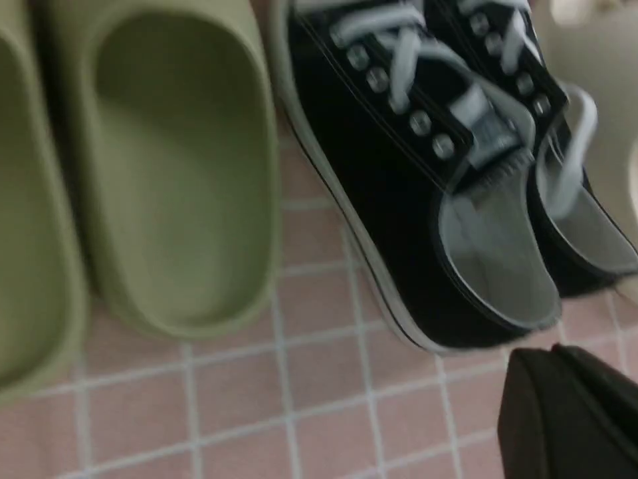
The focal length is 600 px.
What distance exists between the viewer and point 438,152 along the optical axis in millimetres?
302

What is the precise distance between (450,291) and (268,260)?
9.2cm

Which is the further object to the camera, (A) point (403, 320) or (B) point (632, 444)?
(A) point (403, 320)

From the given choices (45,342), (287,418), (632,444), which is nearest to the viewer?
(632,444)

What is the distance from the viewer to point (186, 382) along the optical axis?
0.299 meters

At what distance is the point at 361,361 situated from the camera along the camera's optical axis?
13.31 inches

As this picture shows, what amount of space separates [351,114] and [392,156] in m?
0.035

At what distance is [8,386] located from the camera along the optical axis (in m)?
0.249

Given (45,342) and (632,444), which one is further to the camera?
(45,342)

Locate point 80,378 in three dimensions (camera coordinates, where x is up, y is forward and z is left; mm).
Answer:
(-65, 281, 112)

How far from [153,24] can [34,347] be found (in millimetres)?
182

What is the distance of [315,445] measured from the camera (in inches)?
12.41

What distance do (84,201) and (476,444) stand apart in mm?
254

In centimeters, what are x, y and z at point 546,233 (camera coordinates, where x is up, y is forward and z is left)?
(0.3, 33.4, -12.6)

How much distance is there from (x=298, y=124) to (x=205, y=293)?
11.7 centimetres

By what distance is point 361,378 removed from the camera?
0.335 meters

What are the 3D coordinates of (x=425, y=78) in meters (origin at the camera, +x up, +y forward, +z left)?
(0.086, 0.323, -0.057)

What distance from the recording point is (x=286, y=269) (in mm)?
338

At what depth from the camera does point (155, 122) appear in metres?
0.324

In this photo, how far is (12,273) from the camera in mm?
271

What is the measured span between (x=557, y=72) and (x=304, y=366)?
284mm

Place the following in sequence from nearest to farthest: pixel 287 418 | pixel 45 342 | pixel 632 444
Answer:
pixel 632 444, pixel 45 342, pixel 287 418

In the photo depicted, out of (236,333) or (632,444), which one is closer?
(632,444)
